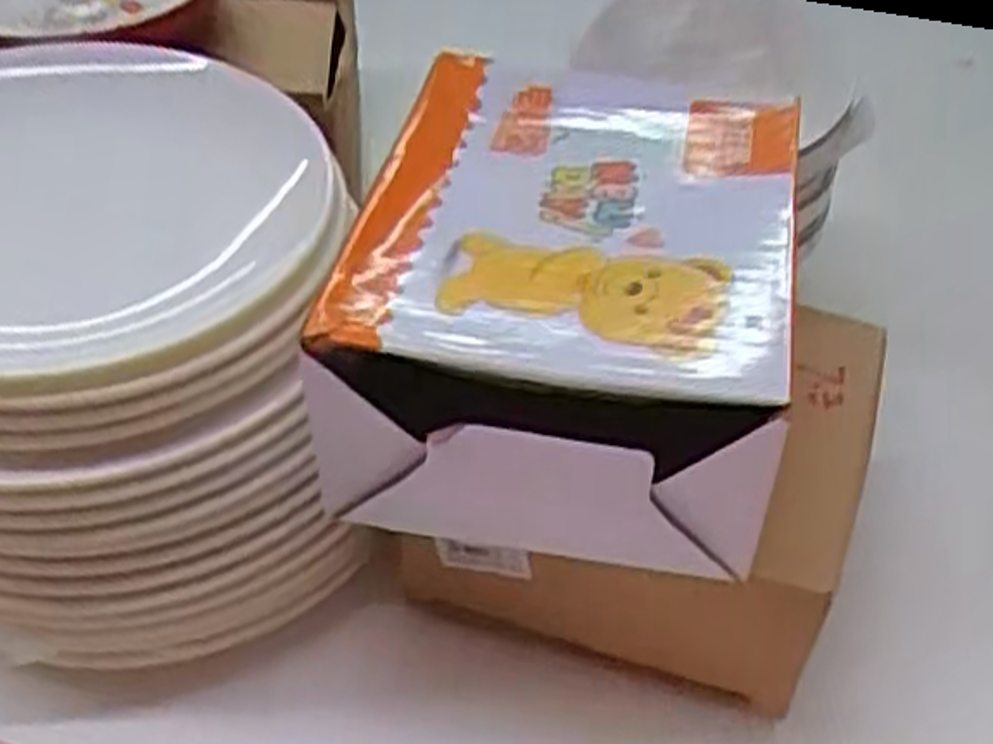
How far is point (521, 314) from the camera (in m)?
0.448
